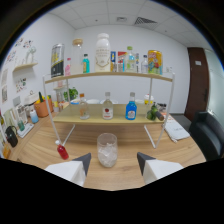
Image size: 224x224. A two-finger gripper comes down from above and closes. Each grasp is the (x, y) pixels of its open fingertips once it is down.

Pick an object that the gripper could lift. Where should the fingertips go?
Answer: [[94, 146], [120, 144]]

